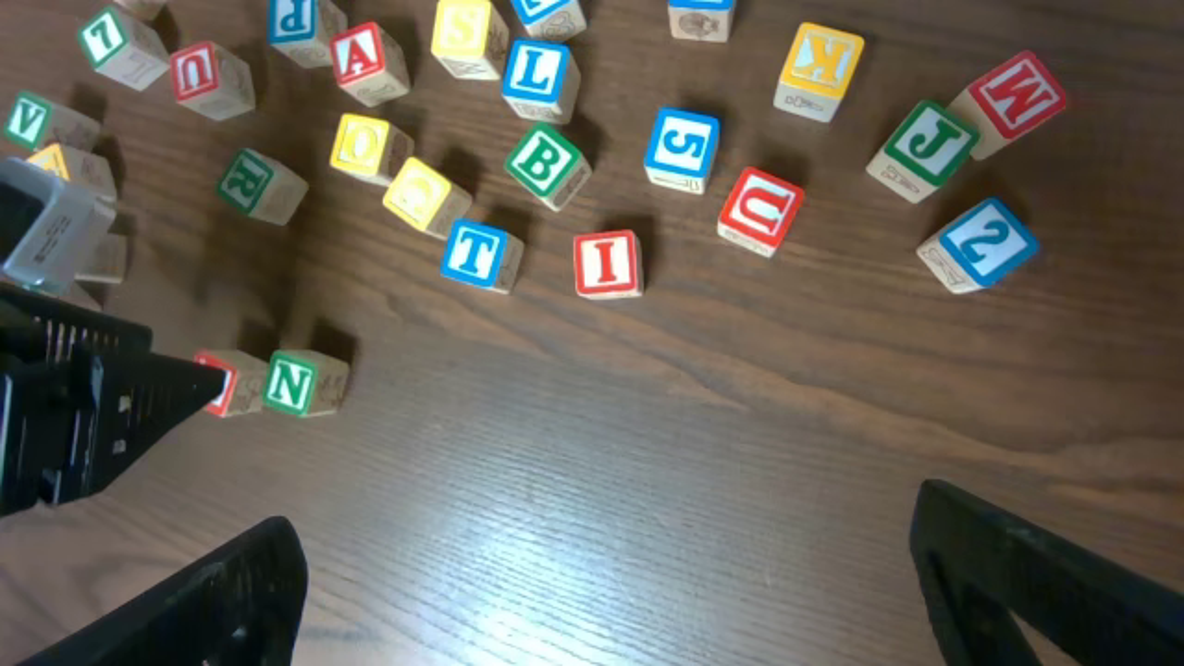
Would the yellow block seen at (827, 49) mostly fit inside a crop of the image's left half? no
Would a robot that believes the red-faced cube seen at (611, 278) is further left than the yellow block seen at (827, 49) in this view be mistaken? no
